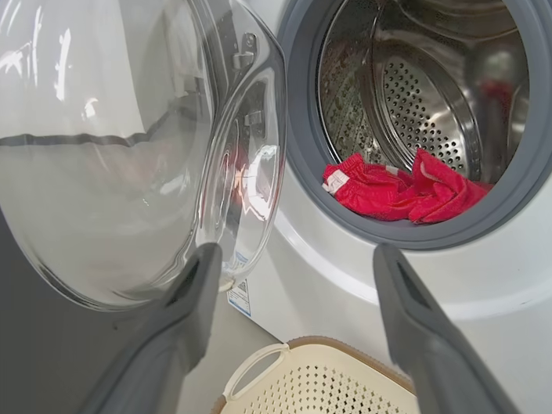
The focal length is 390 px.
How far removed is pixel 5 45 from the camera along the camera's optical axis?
0.638 feet

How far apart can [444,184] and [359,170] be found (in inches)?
4.35

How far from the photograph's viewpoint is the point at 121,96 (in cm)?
24.7

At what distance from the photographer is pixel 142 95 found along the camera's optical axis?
260 millimetres

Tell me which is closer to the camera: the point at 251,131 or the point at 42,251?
the point at 42,251

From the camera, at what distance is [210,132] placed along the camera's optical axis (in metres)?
0.312

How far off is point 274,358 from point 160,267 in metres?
0.287

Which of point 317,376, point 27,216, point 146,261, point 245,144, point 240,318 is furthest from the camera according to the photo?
point 240,318

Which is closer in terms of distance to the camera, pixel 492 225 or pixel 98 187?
pixel 98 187

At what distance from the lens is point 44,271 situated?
0.770ft

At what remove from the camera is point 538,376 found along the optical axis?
0.358 m

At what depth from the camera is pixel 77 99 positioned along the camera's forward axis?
225 mm

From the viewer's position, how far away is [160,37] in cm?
26.4

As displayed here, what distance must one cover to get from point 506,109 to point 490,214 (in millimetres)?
345

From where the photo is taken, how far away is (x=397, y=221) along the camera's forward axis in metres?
0.458

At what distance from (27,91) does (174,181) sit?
0.113 meters

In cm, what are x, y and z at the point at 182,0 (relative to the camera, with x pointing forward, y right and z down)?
(27.1, -6.9, -15.0)

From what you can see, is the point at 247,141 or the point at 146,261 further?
the point at 247,141

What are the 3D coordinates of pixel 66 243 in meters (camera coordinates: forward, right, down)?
(0.240, -0.131, 0.022)

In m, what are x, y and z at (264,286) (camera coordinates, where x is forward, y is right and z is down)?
(0.639, -0.020, 0.131)

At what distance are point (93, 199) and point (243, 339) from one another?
516 mm

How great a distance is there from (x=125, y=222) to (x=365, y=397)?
1.330 feet

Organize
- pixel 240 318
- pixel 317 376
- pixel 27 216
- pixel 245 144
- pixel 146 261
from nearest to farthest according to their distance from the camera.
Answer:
pixel 27 216 → pixel 146 261 → pixel 245 144 → pixel 317 376 → pixel 240 318
